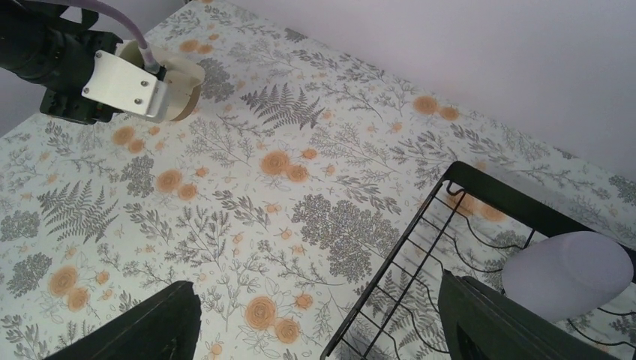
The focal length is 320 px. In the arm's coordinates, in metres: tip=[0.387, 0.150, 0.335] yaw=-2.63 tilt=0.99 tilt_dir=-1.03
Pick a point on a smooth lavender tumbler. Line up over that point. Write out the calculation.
Smooth lavender tumbler: pixel (566, 274)
Where the gripper would land: (342, 356)
Gap right in the picture: about 0.196 m
Gap up in the picture: about 0.056 m
Picture right, in the arm's axes = (cos(yaw), sin(yaw)) = (cos(-2.63), sin(-2.63)) = (-0.872, -0.490)
Picture up, in the arm's axes = (-sin(yaw), cos(yaw)) = (0.490, -0.872)
Move = gap right * picture right + gap up * picture up = 0.196 * (-0.872, -0.490) + 0.056 * (0.490, -0.872) = (-0.143, -0.145) m
New position = tip + move = (0.387, 0.150) + (-0.143, -0.145) = (0.244, 0.005) m
Distance to move = sqrt((-0.143)^2 + (-0.145)^2) = 0.204 m
Lined up already (within 0.02 m)? 0.204 >= 0.02, so no
